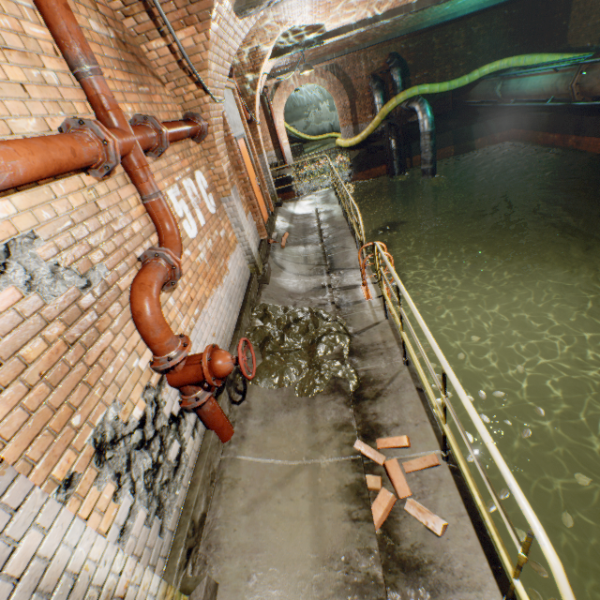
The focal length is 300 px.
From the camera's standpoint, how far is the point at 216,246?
4.39 metres

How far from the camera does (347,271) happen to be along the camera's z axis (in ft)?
20.8

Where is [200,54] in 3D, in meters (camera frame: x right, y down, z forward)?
(-1.22, -2.98, 3.65)

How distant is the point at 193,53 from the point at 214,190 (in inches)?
67.6

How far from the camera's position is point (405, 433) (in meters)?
3.16

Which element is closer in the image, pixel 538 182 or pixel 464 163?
pixel 538 182

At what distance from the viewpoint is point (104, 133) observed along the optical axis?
82.4 inches

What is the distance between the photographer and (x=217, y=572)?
2.24 metres

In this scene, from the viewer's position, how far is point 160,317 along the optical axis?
2.37 metres

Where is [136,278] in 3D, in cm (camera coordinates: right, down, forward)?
(-130, -17, 238)

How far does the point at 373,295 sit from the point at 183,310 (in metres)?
3.39

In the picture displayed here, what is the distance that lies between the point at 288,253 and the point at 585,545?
8.38 meters

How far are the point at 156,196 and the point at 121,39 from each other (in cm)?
183

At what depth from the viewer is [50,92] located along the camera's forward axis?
2.04 metres

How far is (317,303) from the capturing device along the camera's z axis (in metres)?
5.41

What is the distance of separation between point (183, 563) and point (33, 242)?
7.75 feet

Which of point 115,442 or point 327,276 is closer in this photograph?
point 115,442

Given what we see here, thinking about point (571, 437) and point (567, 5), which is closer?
point (571, 437)

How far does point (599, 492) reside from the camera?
6.49m

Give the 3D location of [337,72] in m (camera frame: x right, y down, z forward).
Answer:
(1.98, -12.15, 16.03)

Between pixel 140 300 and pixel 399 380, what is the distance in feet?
9.92

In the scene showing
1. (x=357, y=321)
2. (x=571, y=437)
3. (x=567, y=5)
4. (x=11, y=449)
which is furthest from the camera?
(x=567, y=5)

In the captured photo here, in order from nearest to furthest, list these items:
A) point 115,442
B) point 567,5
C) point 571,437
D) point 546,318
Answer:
point 115,442 → point 571,437 → point 546,318 → point 567,5
